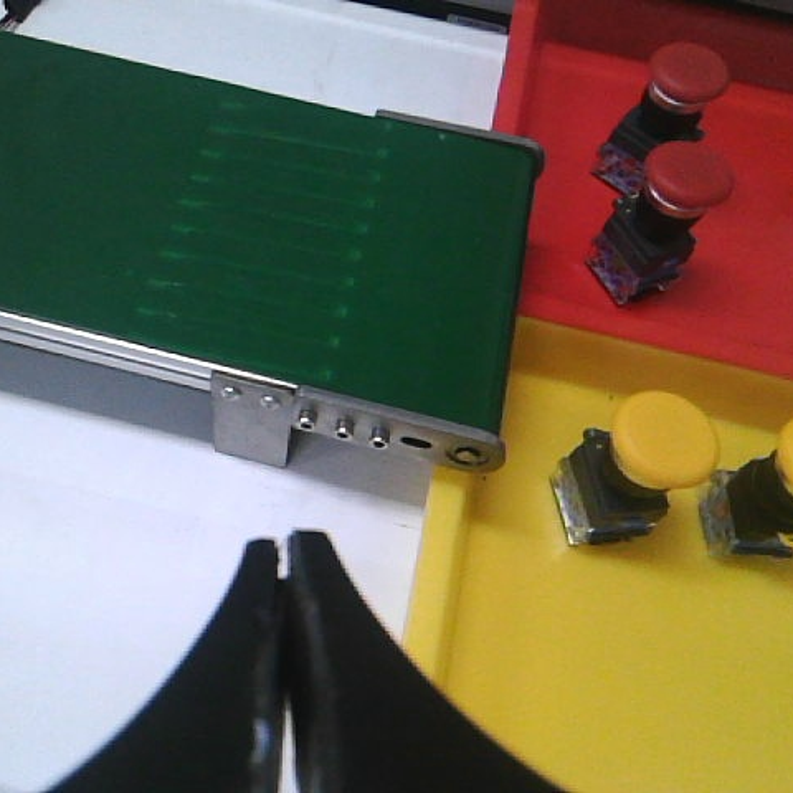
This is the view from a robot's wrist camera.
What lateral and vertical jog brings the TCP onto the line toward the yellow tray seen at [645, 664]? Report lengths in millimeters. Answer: 139 millimeters to the right, 149 millimeters down
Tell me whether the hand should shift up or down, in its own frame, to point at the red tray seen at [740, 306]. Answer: down
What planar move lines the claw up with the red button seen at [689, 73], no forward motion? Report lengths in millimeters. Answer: 189 millimeters to the right, 69 millimeters up
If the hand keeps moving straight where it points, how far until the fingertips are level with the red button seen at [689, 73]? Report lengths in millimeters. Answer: 321 millimeters
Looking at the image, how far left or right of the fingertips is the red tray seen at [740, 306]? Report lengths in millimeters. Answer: 227 millimeters to the right
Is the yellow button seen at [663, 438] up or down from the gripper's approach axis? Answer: down
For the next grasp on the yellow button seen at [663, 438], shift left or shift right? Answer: right
